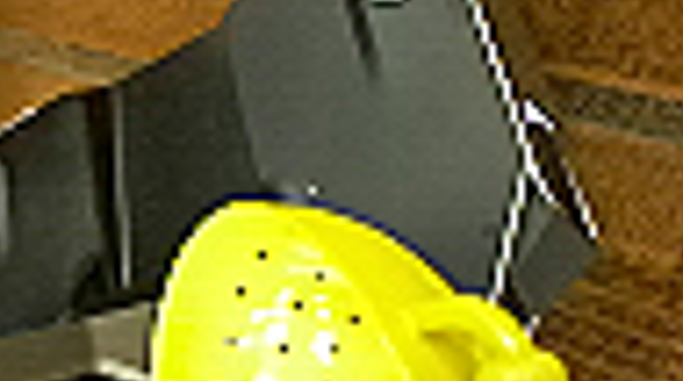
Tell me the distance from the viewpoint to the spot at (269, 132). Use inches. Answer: I'd say 22.4 in.
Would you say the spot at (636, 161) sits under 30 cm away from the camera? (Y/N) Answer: N
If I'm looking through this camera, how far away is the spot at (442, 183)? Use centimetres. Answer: Its depth is about 48.6 cm.
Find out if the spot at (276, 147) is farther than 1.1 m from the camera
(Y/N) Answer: N
